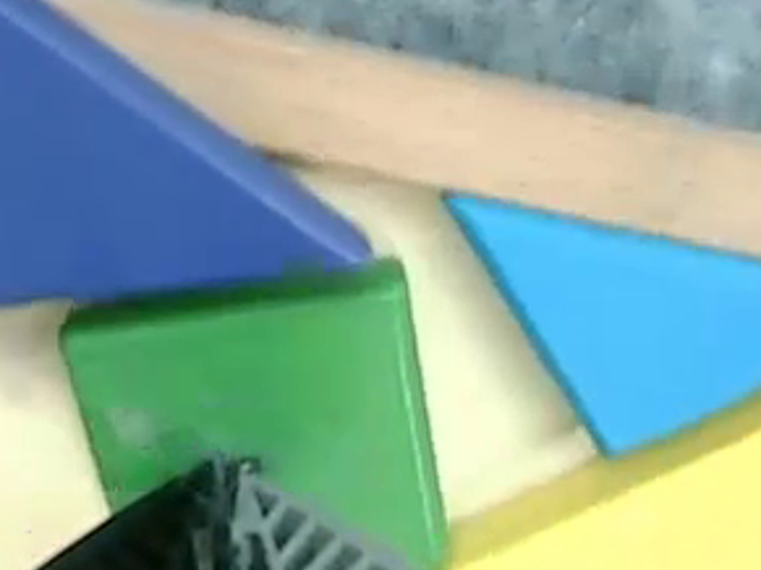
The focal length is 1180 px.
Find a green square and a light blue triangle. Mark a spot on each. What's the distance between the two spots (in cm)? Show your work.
Green square: at (286, 375), depth ≈ 11.8 cm
Light blue triangle: at (657, 330), depth ≈ 11.5 cm
Difference in the image plane ≈ 3.6 cm
Depth difference = 11.8 - 11.5 = 0.3 cm
Distance = √(difference in the image plane² + depth difference²) = √(3.6² + 0.3²) = 3.6 cm
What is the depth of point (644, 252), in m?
0.112
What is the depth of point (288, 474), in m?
0.123
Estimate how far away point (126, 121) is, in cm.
10.2
